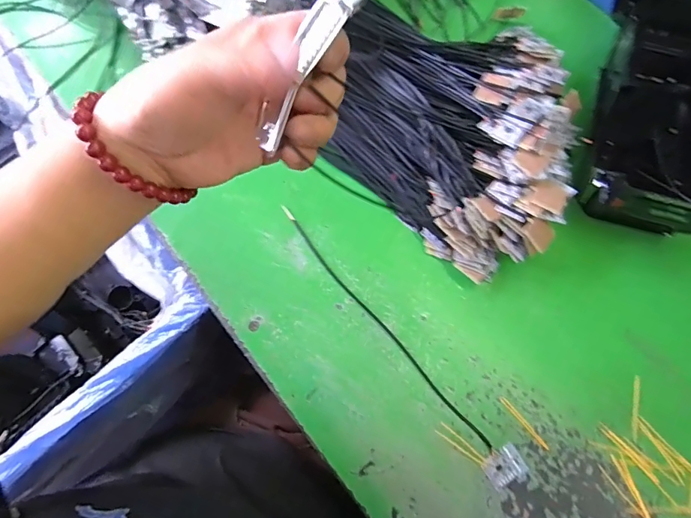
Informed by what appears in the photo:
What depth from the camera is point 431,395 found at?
380 mm

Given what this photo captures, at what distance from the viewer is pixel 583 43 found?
1.605 ft

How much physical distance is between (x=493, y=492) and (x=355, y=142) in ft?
1.10

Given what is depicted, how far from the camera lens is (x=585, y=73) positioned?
476 mm

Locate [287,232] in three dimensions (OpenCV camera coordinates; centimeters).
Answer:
(-5.6, -2.6, 42.9)

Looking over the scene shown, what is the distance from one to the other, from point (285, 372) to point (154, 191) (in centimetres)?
21.6

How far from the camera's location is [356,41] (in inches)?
18.25

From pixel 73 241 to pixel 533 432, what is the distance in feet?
1.19

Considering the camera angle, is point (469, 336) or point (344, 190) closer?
point (469, 336)

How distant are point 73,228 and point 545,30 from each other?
1.692ft

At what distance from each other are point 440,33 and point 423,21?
24 millimetres

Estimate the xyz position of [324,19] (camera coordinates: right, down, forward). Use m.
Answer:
(-0.009, -0.102, 0.187)

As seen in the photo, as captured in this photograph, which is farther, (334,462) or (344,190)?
(344,190)

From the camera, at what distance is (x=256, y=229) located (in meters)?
0.43

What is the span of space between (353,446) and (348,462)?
0.01 m

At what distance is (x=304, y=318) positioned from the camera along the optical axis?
0.40m

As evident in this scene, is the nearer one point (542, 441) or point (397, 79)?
point (542, 441)

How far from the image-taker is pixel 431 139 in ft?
1.41

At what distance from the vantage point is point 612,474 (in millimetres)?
358

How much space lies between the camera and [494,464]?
36.2cm

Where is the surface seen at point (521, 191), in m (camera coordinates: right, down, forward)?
(0.157, -0.061, 0.392)
